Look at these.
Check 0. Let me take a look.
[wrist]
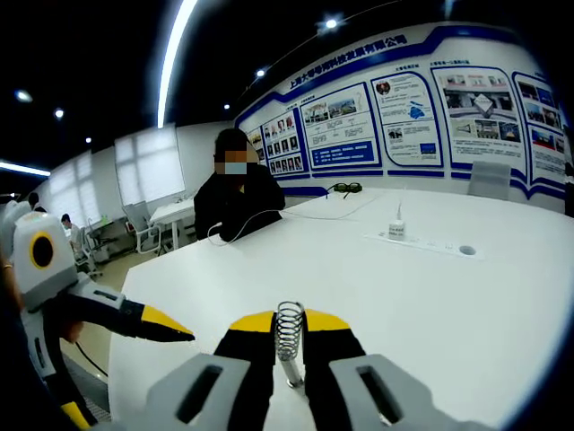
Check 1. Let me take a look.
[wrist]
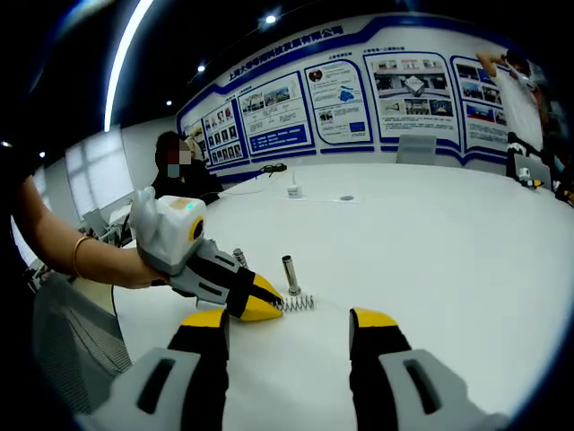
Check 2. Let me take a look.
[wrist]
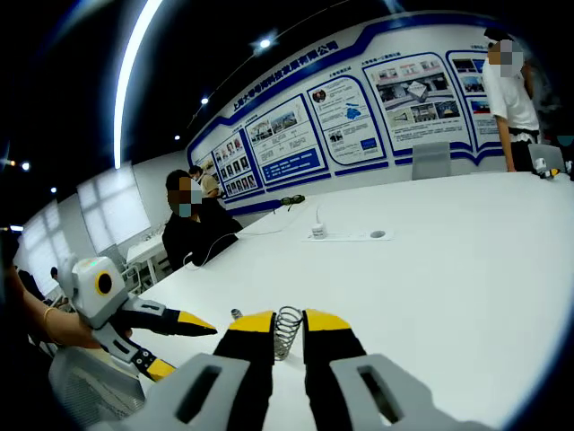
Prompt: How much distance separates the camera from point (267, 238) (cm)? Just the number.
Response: 71.1

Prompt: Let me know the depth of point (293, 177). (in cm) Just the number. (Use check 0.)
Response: 328.7

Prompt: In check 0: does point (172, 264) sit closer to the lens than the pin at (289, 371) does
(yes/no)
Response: No

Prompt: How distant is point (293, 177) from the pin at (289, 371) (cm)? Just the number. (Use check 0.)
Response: 329.9

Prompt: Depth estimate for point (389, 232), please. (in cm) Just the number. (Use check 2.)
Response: 44.1

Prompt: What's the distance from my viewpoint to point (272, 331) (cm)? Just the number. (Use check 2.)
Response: 7.8

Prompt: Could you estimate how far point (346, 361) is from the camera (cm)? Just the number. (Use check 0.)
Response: 5.2

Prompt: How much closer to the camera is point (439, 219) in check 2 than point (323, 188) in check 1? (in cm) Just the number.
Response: 25.4

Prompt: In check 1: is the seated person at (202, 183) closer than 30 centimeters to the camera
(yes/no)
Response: No

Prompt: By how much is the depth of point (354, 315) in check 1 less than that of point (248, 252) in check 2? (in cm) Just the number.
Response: 54.7

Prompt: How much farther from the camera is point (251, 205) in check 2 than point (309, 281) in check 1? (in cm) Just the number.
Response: 330.1

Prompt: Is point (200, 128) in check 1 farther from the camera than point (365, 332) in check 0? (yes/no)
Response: Yes

